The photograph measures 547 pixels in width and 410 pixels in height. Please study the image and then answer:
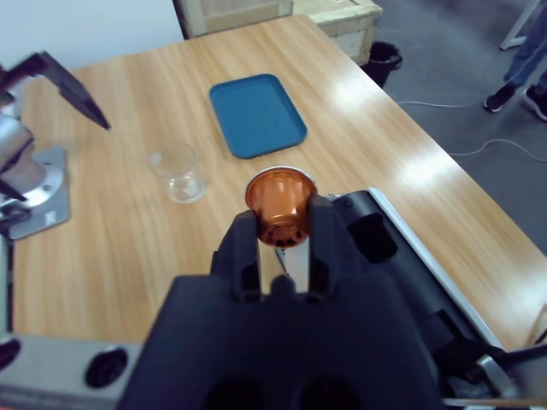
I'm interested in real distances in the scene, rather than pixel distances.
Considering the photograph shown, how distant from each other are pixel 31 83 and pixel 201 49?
435 millimetres

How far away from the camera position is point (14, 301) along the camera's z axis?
1.221ft

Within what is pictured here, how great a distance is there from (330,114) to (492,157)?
4.824ft

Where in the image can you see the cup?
[177,169]

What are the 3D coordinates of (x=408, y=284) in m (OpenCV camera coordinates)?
(0.087, 0.046, 0.172)

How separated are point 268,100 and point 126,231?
0.403 metres

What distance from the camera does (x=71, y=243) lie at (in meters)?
0.416

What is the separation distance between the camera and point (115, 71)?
2.069ft

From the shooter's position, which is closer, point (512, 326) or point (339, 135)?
point (512, 326)

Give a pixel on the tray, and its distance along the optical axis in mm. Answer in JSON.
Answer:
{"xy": [256, 115], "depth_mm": 556}

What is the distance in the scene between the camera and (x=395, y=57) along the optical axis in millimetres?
1499

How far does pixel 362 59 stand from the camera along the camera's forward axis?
4.317ft

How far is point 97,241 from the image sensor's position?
16.48 inches

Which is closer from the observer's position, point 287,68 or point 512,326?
point 512,326

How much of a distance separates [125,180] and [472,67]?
250.2cm

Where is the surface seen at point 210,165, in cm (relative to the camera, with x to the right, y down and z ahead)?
(-13.7, -10.1, 49.5)

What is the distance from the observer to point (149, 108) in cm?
56.9

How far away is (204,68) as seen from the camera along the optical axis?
63.6 cm

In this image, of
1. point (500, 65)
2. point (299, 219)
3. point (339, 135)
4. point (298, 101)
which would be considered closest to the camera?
point (299, 219)

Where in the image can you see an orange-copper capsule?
[281, 196]
